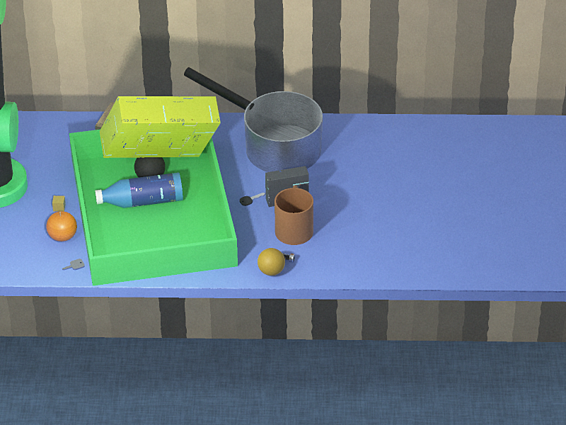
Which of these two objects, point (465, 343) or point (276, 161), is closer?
point (276, 161)

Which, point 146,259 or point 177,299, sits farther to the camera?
point 177,299

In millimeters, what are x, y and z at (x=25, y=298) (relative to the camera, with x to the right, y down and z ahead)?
(-666, 223, 5204)

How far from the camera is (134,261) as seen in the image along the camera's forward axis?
4068 mm

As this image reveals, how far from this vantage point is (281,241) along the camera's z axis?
4184mm

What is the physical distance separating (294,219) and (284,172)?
14.5cm

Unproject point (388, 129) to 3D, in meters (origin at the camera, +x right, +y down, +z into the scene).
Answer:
(0.234, -0.184, 4.450)

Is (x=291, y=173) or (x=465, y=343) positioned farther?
(x=465, y=343)

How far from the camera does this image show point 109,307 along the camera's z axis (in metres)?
5.218

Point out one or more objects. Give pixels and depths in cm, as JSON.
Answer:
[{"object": "key", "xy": [75, 265], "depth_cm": 413.3}, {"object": "cube", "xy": [59, 203], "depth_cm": 424.5}]

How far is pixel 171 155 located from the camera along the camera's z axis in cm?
429.1

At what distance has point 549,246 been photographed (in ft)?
13.675

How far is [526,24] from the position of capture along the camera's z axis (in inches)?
179.97

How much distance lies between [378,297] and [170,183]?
0.511 metres

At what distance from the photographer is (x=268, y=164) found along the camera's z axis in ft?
14.210

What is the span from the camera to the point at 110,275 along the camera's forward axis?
408.3 cm

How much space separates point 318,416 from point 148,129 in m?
1.210

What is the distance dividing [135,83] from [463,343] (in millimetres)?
1181
